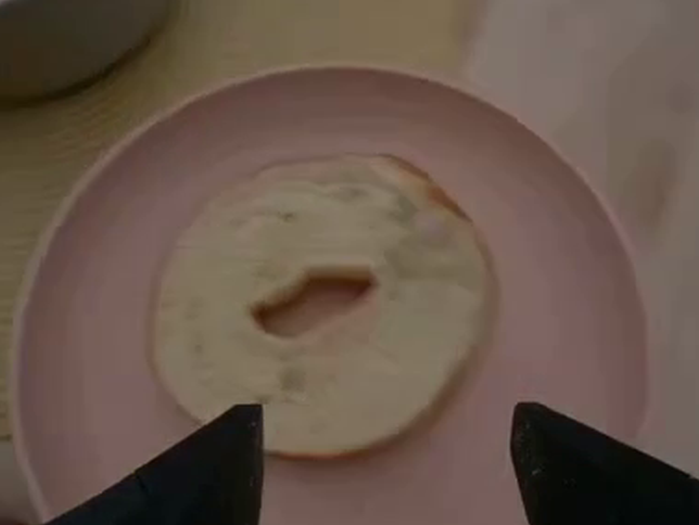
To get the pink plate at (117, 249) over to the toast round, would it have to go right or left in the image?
right
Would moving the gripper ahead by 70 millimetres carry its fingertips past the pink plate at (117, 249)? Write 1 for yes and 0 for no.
0
